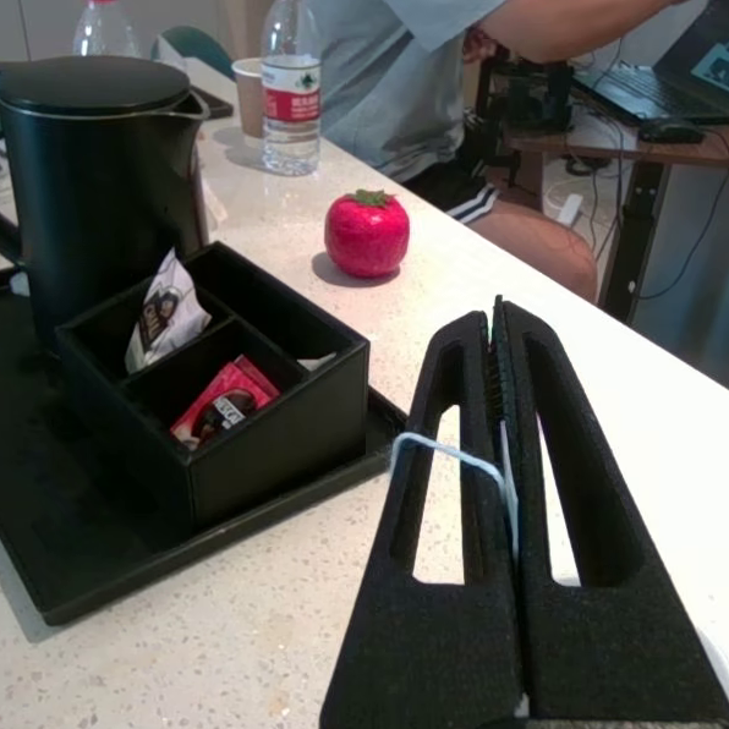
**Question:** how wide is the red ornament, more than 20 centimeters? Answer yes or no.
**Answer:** No.

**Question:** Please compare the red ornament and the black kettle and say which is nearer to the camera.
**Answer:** The black kettle.

